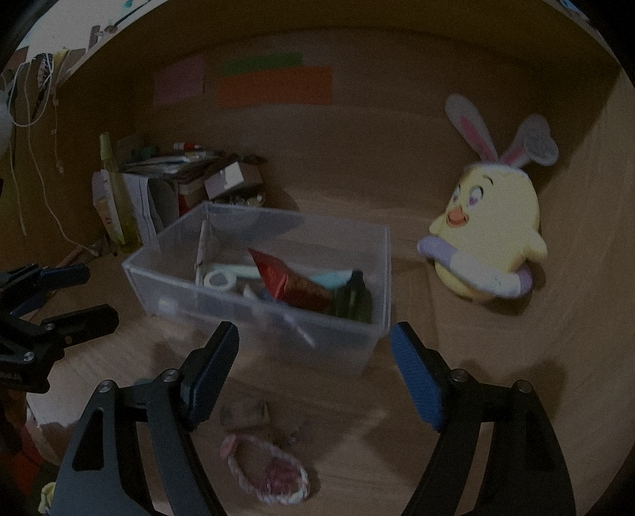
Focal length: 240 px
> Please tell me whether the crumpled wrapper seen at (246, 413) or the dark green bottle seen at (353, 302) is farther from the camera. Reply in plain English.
Measured from the camera, the farther of the crumpled wrapper seen at (246, 413) and the dark green bottle seen at (353, 302) is the dark green bottle.
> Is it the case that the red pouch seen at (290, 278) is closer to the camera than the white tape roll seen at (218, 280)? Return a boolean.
True
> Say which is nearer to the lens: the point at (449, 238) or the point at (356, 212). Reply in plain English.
Looking at the point at (449, 238) and the point at (356, 212), what sits nearer the lens is the point at (449, 238).
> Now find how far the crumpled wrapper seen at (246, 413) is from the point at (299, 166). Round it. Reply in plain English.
The crumpled wrapper seen at (246, 413) lies at a distance from the point at (299, 166) of about 14 inches.
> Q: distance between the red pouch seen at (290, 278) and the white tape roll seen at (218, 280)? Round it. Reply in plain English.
As the crow flies, the red pouch seen at (290, 278) to the white tape roll seen at (218, 280) is 4 inches.
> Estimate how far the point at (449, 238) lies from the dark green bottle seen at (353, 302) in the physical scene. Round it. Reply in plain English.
The estimated distance from the point at (449, 238) to the dark green bottle seen at (353, 302) is 5 inches.
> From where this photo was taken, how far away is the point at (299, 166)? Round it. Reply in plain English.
Measured from the camera, the point at (299, 166) is 15 inches away.
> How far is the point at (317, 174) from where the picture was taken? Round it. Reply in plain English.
The point at (317, 174) appears at a camera distance of 15 inches.
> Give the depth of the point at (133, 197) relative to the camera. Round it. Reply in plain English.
The distance from the camera to the point at (133, 197) comes out to 12 inches.
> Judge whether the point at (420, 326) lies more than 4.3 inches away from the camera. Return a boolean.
True
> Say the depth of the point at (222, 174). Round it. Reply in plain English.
Seen from the camera, the point at (222, 174) lies at a depth of 14 inches.
